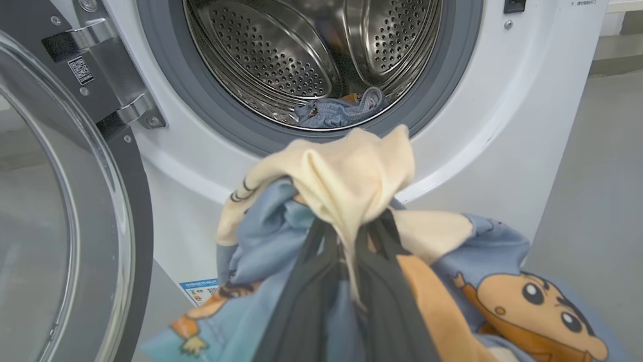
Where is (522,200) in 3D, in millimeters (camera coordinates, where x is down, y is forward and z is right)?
(28, 408, 275)

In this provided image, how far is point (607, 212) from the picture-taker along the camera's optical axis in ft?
1.871

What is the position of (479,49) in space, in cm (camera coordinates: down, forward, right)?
(-13.4, 29.6, 16.1)

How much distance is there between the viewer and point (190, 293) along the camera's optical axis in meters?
0.510

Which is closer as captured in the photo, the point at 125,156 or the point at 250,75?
the point at 125,156

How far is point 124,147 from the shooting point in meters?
0.291

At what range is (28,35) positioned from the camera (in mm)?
212

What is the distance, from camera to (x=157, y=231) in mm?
419

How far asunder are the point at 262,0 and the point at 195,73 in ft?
1.083

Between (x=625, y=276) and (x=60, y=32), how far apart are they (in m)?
0.780

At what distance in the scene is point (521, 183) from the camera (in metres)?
0.388

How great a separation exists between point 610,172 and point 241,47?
857 mm

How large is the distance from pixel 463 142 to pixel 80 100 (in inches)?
14.64

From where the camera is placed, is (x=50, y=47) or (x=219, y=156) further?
(x=219, y=156)

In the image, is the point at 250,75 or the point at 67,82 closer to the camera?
the point at 67,82

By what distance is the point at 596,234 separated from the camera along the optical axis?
1.763ft

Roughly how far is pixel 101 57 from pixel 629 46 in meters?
1.627

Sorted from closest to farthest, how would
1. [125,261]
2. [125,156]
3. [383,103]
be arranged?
1. [125,261]
2. [125,156]
3. [383,103]

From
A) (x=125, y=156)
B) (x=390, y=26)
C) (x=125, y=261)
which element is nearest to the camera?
(x=125, y=261)

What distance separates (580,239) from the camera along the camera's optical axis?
21.21 inches

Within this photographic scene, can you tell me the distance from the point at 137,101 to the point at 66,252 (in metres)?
0.143

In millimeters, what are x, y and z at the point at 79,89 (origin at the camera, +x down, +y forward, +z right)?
(-70, 250, -186)

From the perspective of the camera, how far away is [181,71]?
1.002 ft
